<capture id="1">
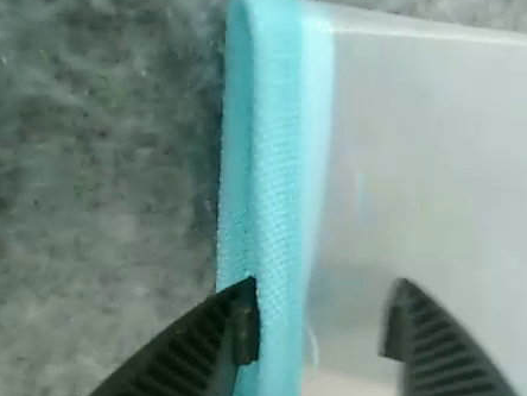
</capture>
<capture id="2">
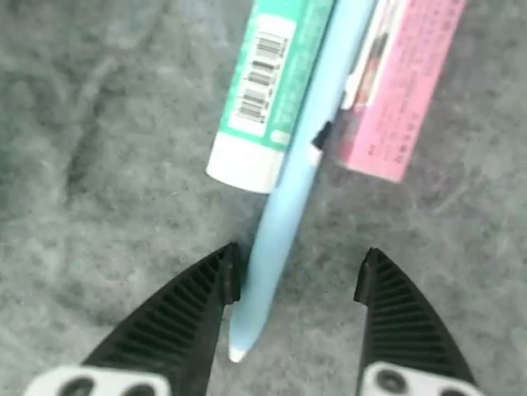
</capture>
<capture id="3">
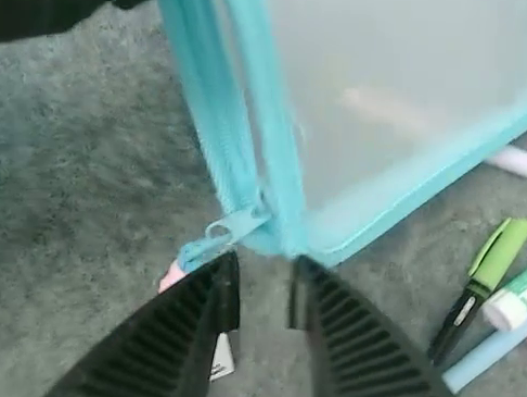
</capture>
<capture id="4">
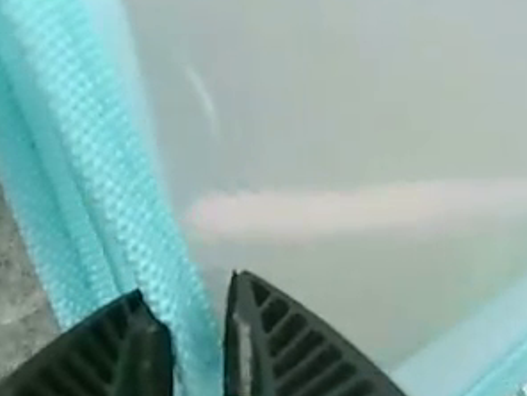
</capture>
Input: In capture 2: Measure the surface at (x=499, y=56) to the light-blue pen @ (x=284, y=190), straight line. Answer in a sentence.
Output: The light-blue pen @ (x=284, y=190) lies at a distance from the surface at (x=499, y=56) of about 0.077 m.
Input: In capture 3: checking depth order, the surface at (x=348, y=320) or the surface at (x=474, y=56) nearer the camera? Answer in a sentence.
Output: In the comparison between the surface at (x=348, y=320) and the surface at (x=474, y=56), the closer to the camera is the surface at (x=348, y=320).
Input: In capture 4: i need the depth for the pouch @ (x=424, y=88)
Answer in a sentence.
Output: From where the picture was taken, the pouch @ (x=424, y=88) is about 0.196 m away.
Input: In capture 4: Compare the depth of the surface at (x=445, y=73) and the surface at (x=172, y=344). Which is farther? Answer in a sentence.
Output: Of the surface at (x=445, y=73) and the surface at (x=172, y=344), the one sitting further away is the surface at (x=445, y=73).
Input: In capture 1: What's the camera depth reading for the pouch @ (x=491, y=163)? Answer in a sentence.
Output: The estimated depth of the pouch @ (x=491, y=163) from the camera is 0.152 m.
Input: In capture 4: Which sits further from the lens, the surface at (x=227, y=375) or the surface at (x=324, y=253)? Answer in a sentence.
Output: When the surface at (x=324, y=253) and the surface at (x=227, y=375) are compared by camera distance, the farther is the surface at (x=324, y=253).
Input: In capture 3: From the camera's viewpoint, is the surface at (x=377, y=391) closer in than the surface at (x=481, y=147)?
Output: Yes
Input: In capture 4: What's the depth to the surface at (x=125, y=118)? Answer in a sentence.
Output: The distance between the lens and the surface at (x=125, y=118) is 0.112 m.
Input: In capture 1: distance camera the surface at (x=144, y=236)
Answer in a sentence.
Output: The photo places the surface at (x=144, y=236) at a depth of 0.131 m.
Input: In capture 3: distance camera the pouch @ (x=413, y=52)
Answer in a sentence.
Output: The depth of the pouch @ (x=413, y=52) is 0.194 m.
